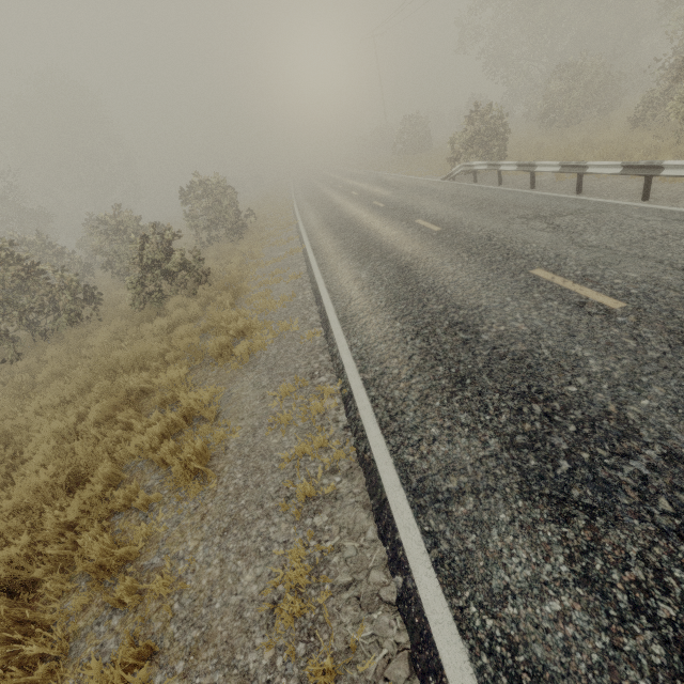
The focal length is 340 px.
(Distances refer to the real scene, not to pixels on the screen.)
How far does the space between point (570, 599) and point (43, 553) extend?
5.28 metres

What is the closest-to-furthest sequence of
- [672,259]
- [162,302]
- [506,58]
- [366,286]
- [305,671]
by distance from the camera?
[305,671] < [672,259] < [366,286] < [162,302] < [506,58]

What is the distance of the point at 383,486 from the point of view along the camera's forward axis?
3.38m

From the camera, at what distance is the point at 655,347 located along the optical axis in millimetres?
3750

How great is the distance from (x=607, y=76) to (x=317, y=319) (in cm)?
2332

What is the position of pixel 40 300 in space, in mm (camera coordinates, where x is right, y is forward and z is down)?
(-9132, 10344, -1244)

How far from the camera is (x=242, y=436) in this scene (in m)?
4.82

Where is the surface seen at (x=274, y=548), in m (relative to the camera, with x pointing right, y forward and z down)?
(-0.65, 3.29, 1.99)

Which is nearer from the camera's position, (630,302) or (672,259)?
(630,302)

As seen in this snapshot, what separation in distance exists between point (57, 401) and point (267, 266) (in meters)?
7.47

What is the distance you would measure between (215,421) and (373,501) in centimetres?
301

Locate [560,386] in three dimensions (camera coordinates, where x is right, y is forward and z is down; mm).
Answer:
(2354, 3684, 478)

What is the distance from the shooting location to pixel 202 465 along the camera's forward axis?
439cm

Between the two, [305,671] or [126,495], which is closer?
[305,671]

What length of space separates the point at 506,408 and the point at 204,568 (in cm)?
344

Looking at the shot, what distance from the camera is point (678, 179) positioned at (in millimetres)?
8516

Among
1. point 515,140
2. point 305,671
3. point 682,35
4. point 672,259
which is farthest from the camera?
point 515,140

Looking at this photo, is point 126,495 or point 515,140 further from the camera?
point 515,140

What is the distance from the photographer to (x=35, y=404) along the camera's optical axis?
680 cm

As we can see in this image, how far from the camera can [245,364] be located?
659cm

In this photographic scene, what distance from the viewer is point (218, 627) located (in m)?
2.84

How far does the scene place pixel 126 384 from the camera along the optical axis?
22.6ft
